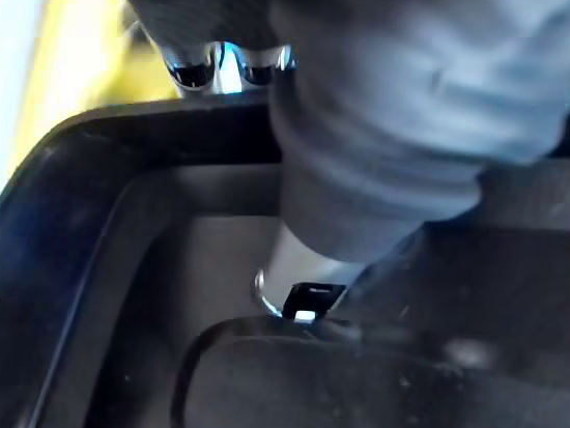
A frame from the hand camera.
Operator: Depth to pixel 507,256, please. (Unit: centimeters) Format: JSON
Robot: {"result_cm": 7.2}
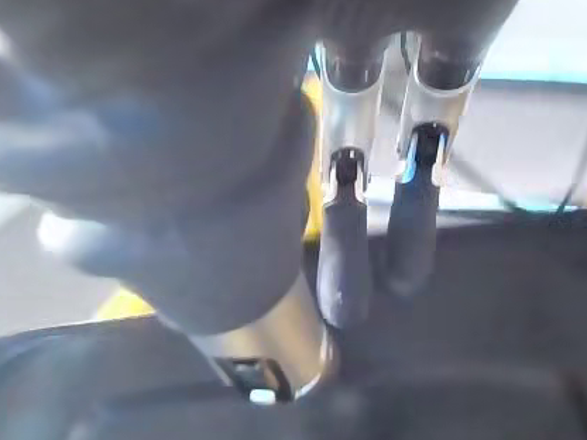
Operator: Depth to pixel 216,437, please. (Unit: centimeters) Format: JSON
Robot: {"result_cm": 22.5}
